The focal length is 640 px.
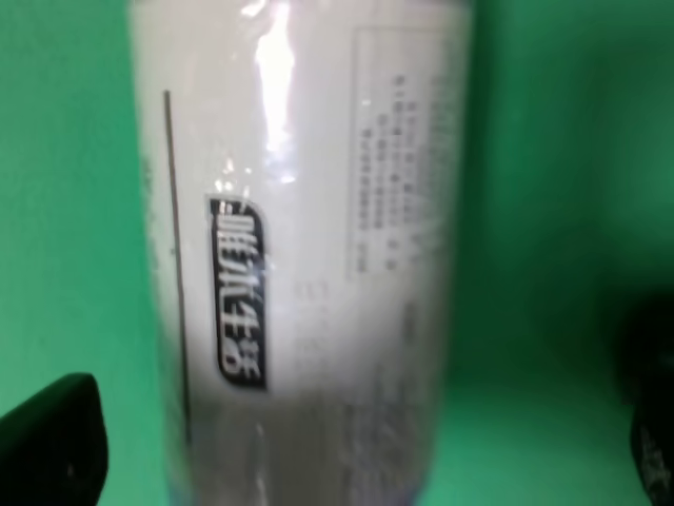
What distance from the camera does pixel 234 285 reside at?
112mm

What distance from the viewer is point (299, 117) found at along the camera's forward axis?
0.103 m

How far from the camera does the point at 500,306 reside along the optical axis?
185 mm

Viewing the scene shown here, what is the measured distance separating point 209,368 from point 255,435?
15 mm

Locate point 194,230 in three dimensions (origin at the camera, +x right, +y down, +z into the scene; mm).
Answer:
(-25, -3, 111)

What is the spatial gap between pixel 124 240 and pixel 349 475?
8.6cm

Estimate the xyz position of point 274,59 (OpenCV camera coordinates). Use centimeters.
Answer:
(-1.0, -2.9, 10.0)

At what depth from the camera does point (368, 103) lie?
0.104 m

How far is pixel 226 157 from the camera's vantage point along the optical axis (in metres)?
0.106

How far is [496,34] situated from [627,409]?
0.398 ft

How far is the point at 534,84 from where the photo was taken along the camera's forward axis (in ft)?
0.550

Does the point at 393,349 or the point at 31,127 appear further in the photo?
the point at 31,127

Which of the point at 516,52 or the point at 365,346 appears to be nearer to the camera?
the point at 365,346

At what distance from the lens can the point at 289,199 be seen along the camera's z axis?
10.7cm

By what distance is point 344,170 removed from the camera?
0.107 m

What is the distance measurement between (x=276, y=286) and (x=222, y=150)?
2.5 cm

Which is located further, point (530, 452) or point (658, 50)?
point (530, 452)

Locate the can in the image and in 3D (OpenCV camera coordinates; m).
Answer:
(306,265), at (-0.005, 0.003, 0.111)
